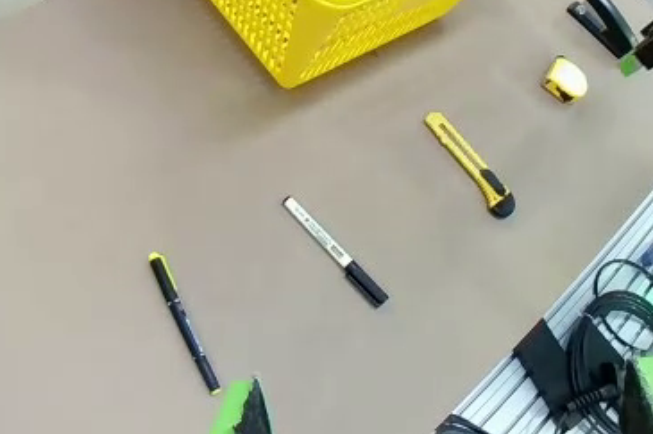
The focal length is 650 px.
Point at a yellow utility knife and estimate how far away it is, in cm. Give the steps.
Pixel: (500, 199)
Endpoints: (435, 113), (509, 214)
Apparent size = sqrt((509 - 435)^2 + (214 - 113)^2) = 125 px
Actual size: about 14.2 cm
Distance from the camera = focal length * actual size / apparent size = 650 * 14.2 / 125 = 73.8 cm
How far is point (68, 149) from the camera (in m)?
0.56
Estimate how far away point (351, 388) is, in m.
0.56
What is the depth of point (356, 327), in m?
0.59
